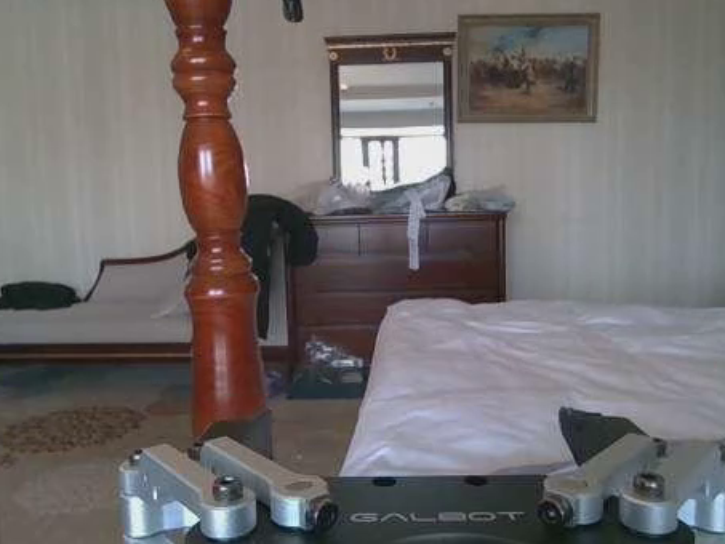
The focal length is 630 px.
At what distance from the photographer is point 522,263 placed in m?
3.78

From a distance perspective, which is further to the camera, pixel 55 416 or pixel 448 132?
pixel 448 132

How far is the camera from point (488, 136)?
3718mm

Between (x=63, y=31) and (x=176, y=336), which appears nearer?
(x=176, y=336)

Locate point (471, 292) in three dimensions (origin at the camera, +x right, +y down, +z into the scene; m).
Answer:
(0.576, 0.106, 3.317)

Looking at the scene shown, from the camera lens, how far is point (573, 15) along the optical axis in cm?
360.7

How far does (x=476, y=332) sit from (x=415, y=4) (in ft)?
9.21

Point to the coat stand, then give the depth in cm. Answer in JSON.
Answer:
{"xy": [213, 205], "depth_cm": 73.7}

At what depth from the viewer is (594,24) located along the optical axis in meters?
3.61

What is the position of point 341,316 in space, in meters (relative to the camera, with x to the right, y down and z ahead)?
(-0.108, 0.235, 3.376)

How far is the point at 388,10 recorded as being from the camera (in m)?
3.69

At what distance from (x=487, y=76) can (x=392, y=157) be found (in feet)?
2.39

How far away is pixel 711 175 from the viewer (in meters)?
3.65

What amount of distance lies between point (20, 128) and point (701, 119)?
13.416ft

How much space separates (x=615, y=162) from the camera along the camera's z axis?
3684 mm

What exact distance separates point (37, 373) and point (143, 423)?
131.0 centimetres

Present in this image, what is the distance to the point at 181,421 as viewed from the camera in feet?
9.17

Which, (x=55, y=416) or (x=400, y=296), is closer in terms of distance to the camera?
(x=55, y=416)
